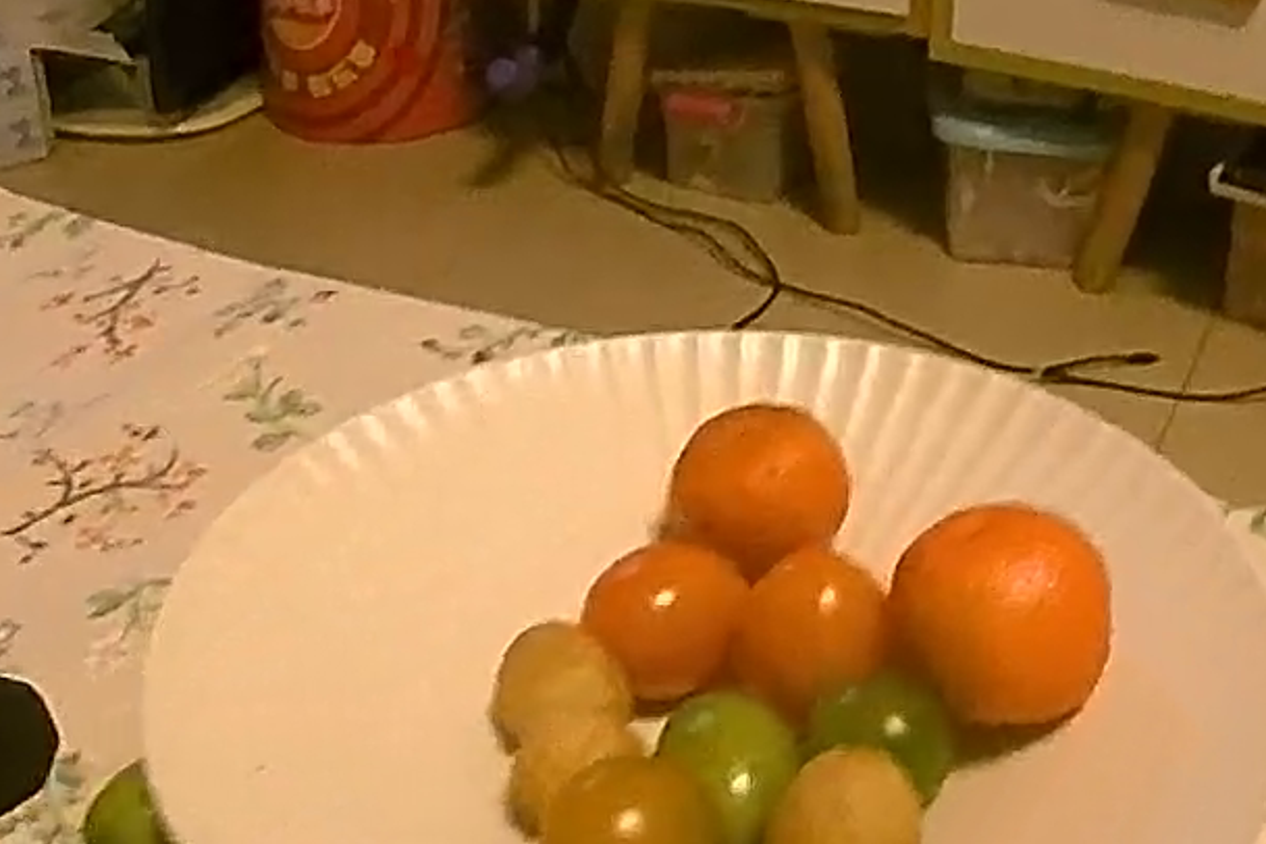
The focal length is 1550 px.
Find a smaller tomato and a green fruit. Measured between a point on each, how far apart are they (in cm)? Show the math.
Smaller tomato: at (662, 603), depth ≈ 30.1 cm
Green fruit: at (730, 745), depth ≈ 26.6 cm
Gap in the image plane ≈ 2.6 cm
Depth gap = 30.1 − 26.6 = 3.5 cm
Total distance = √(gap in the image plane² + depth gap²) = √(2.6² + 3.5²) = 4.4 cm
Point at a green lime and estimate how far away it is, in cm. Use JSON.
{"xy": [117, 838], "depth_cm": 26.5}
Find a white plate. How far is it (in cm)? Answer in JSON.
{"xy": [325, 763], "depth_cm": 27.2}
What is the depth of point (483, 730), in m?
0.299
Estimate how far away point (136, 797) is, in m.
0.268
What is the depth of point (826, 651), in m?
0.285
